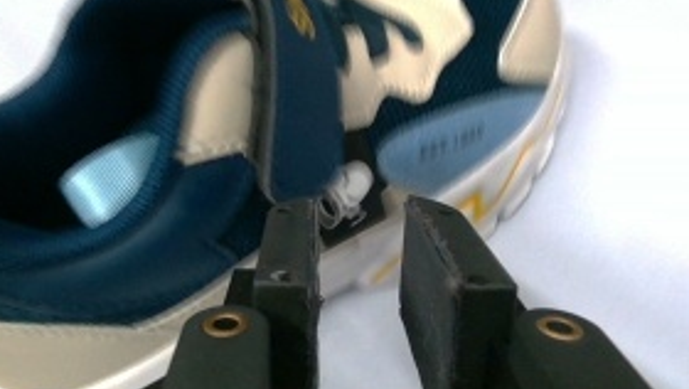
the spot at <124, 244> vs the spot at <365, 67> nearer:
the spot at <124, 244>
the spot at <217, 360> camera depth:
2.4 inches
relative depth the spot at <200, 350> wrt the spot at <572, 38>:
-6.1 inches
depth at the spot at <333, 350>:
6.4 inches
